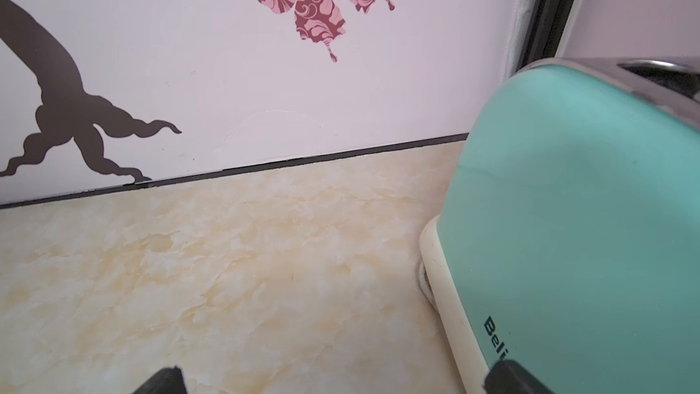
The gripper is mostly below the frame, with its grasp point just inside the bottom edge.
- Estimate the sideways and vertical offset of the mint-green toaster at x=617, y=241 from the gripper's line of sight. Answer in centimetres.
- To point right at the mint-green toaster at x=617, y=241, I need to shift 11 cm to the right and 2 cm up.
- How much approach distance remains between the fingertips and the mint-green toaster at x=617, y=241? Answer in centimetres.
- To be level with the mint-green toaster at x=617, y=241, the gripper must still advance 4 cm.
